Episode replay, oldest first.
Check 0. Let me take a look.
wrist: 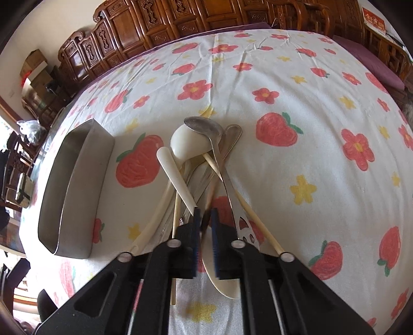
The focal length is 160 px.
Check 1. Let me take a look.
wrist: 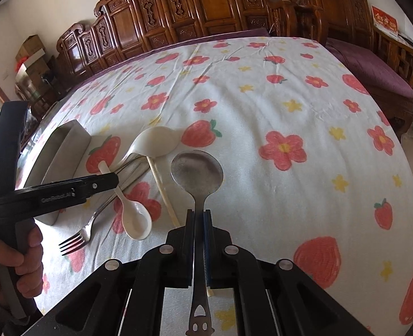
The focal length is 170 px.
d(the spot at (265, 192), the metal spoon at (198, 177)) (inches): 2.7
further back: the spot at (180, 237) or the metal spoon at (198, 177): metal spoon at (198, 177)
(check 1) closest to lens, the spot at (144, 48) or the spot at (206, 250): spot at (206, 250)
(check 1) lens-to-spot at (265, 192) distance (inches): 6.3
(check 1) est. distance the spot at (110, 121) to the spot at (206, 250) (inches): 13.2
